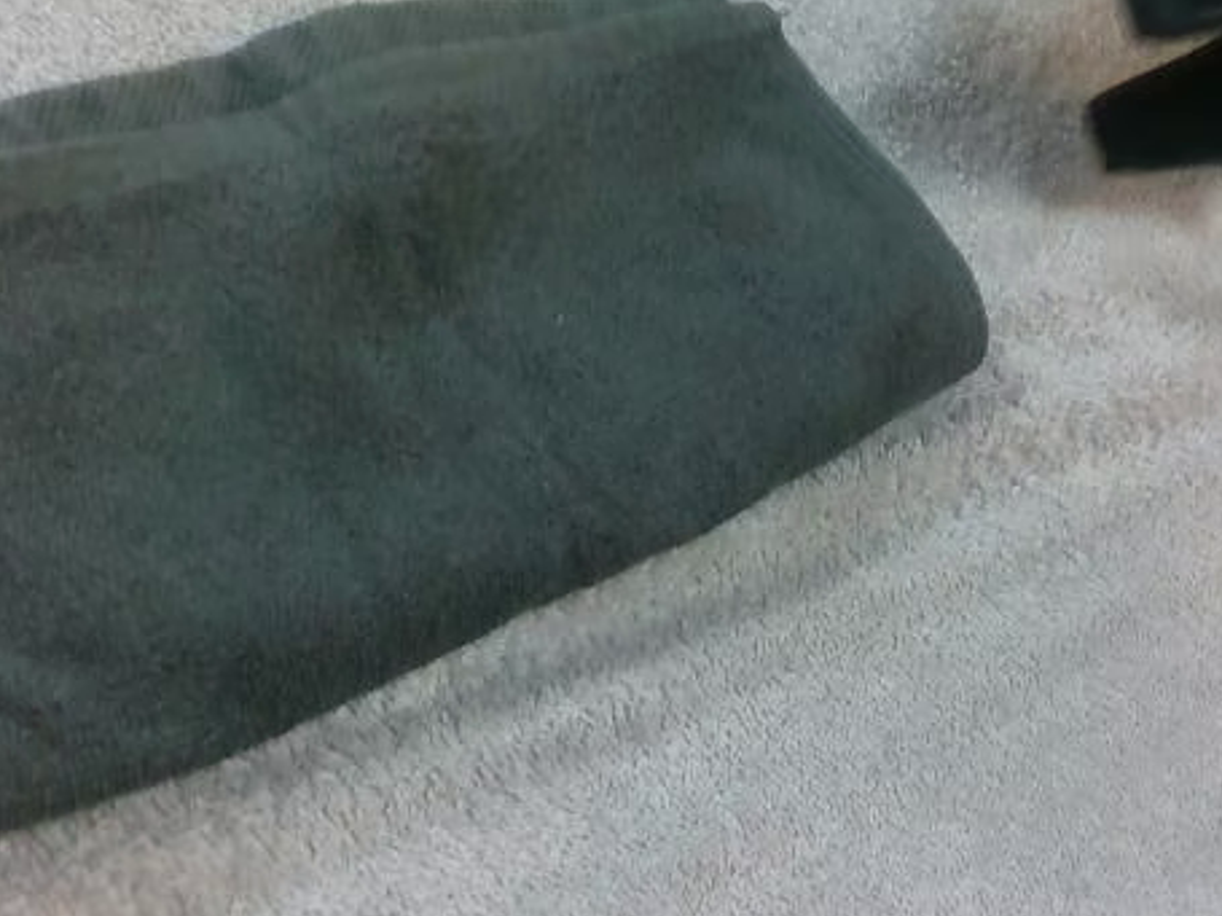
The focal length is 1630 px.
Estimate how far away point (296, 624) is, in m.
0.339
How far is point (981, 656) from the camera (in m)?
0.431
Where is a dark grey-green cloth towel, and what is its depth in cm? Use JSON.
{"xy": [329, 342], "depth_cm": 36.4}
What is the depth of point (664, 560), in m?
0.390
